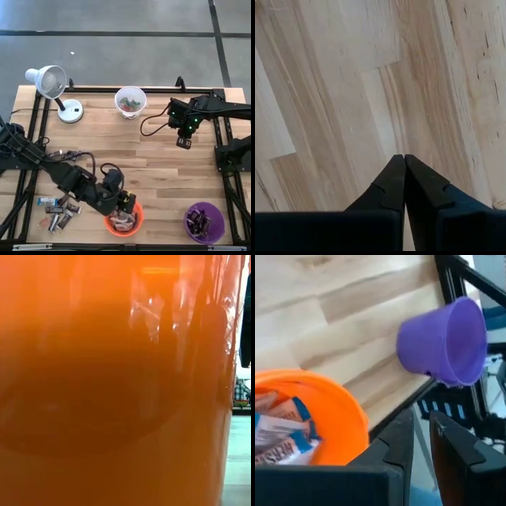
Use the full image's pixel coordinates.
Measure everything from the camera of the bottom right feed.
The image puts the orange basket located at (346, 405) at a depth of 0.233 m.
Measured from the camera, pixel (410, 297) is 0.437 m away.
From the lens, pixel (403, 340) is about 0.406 m away.
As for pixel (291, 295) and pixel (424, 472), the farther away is pixel (424, 472).
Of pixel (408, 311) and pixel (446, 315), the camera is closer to pixel (446, 315).
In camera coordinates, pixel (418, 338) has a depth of 0.373 m.
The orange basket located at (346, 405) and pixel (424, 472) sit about 1.832 m from each other.
